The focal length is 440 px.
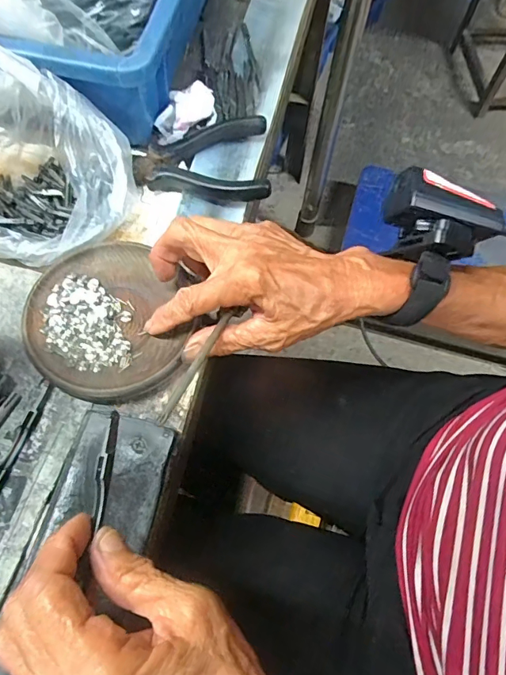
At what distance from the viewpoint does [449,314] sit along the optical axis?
0.307 m

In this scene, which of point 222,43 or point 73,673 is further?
point 222,43

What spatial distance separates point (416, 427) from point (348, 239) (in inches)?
29.29

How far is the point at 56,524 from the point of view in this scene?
0.232 metres

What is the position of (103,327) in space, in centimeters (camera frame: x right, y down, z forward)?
(-10.0, -0.4, 29.8)

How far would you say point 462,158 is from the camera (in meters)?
1.381

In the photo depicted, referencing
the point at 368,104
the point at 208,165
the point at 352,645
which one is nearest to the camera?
the point at 352,645

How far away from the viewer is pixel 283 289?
0.267m

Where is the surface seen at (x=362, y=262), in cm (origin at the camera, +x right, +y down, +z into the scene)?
(7.0, -4.5, 29.2)

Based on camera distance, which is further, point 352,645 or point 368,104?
point 368,104

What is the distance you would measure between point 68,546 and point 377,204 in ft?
3.456

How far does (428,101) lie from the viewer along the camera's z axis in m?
1.447

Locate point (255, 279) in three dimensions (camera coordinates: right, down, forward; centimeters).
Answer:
(0.1, -3.0, 25.8)

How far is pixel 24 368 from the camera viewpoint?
0.948 feet

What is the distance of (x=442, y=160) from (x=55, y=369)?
1.414 meters

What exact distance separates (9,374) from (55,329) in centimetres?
4.1

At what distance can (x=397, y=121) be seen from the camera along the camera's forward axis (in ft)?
4.577

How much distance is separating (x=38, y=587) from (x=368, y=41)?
6.136 feet

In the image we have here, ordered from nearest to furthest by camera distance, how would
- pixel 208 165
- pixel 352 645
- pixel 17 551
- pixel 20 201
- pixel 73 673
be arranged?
1. pixel 73 673
2. pixel 17 551
3. pixel 352 645
4. pixel 20 201
5. pixel 208 165

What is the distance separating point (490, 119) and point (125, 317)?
1.472 metres

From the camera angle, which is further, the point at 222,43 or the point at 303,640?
the point at 222,43

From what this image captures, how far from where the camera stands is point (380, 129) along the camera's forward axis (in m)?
1.380

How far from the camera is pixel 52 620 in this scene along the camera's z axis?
0.138m
